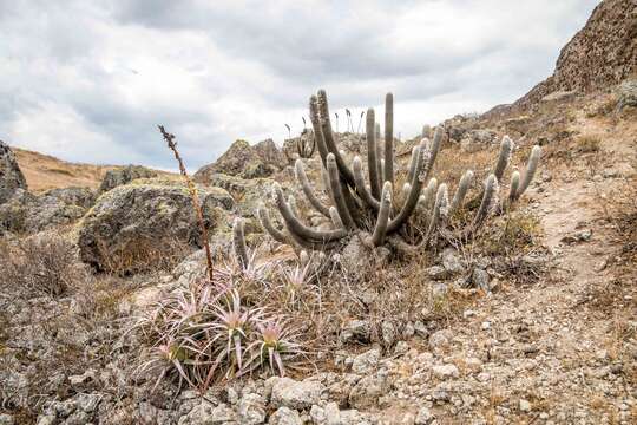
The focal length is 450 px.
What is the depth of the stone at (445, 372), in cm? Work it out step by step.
Opposite edges: (432, 373), (458, 370)
Actual size ≈ 15.5 cm
Size in pixels = √((458 − 432)² + (373 − 370)²) = 26 px
Distance = focal length × actual size / size in pixels = 450 × 15.5 / 26 = 268.3 cm
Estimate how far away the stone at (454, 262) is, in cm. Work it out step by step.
Opposite edges: (452, 248), (452, 273)
Actual size ≈ 21.1 cm
Size in pixels = 273 − 248 = 25 px
Distance = focal length × actual size / size in pixels = 450 × 21.1 / 25 = 379.8 cm
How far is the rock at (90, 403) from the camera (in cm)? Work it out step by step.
Opposite edges: (76, 399), (102, 399)
Actual size ≈ 17.8 cm
Size in pixels = 102 − 76 = 26 px
Distance = focal length × actual size / size in pixels = 450 × 17.8 / 26 = 308.1 cm
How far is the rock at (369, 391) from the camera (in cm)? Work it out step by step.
Opposite edges: (348, 399), (390, 383)
Actual size ≈ 25.8 cm
Size in pixels = √((390 − 348)² + (399 − 383)²) = 45 px
Distance = focal length × actual size / size in pixels = 450 × 25.8 / 45 = 258.0 cm
